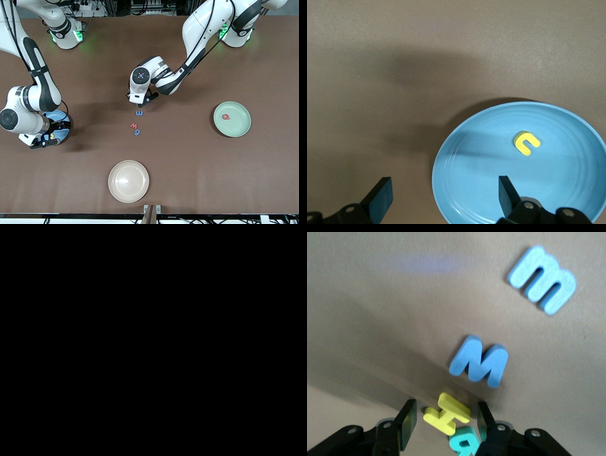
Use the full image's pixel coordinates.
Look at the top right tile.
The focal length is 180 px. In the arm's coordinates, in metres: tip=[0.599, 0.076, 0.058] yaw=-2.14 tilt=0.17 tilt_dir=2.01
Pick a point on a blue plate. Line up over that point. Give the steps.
Blue plate: pixel (493, 177)
Where the gripper would land: (451, 152)
Offset right in the image ~ 0.051 m
Offset up in the image ~ -0.037 m
Image right, in the arm's axes = (cos(yaw), sin(yaw)) = (cos(-2.14), sin(-2.14)) = (-0.539, -0.842)
Image up, in the arm's axes = (-sin(yaw), cos(yaw)) = (0.842, -0.539)
Move = offset right * image right + offset up * image up = 0.051 * (-0.539, -0.842) + (-0.037) * (0.842, -0.539) = (-0.059, -0.023) m
New position = tip + move = (0.599, 0.076) + (-0.059, -0.023) = (0.540, 0.053) m
Distance to move = sqrt((-0.059)**2 + (-0.023)**2) = 0.063 m
Lined up to begin with (within 0.02 m)? 0.063 >= 0.02, so no
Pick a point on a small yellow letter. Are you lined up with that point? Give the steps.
Small yellow letter: pixel (520, 141)
Where the gripper would land: (451, 152)
Offset right in the image ~ 0.077 m
Offset up in the image ~ 0.015 m
Image right, in the arm's axes = (cos(yaw), sin(yaw)) = (cos(-2.14), sin(-2.14)) = (-0.539, -0.842)
Image up, in the arm's axes = (-sin(yaw), cos(yaw)) = (0.842, -0.539)
Move = offset right * image right + offset up * image up = 0.077 * (-0.539, -0.842) + 0.015 * (0.842, -0.539) = (-0.029, -0.073) m
New position = tip + move = (0.599, 0.076) + (-0.029, -0.073) = (0.570, 0.003) m
Distance to move = sqrt((-0.029)**2 + (-0.073)**2) = 0.079 m
Lined up (within 0.02 m)? 0.079 >= 0.02, so no
